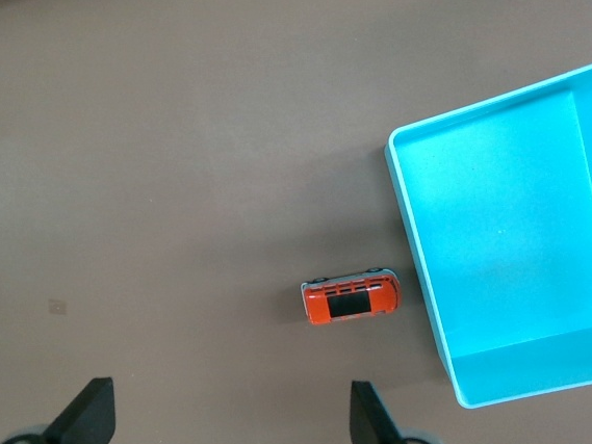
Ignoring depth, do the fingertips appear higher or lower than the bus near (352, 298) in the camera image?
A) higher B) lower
B
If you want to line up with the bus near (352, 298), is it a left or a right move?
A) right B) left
A
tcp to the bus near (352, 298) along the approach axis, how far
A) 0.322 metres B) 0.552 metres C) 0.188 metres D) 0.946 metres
A
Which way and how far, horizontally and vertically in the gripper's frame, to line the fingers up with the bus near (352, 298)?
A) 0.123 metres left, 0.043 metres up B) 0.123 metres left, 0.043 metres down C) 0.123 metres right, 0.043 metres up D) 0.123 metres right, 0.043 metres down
D
